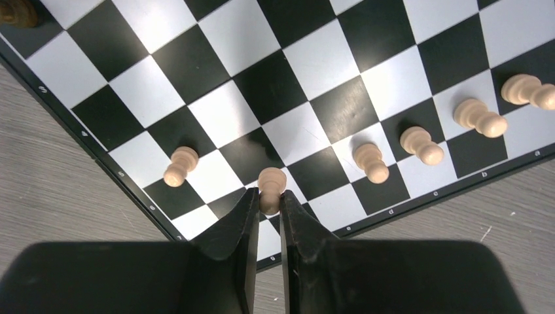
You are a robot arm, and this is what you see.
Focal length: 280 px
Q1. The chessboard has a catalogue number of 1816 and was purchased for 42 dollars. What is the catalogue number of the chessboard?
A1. 1816

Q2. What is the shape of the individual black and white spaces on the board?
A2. The individual spaces are square.

Q3. The pale beige pawn @ <270, 185> and the point at <219, 46>: distance?
A3. 78 millimetres

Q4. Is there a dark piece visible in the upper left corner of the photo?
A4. Yes, a dark brown piece is visible there.

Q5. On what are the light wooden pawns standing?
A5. On a checkered board

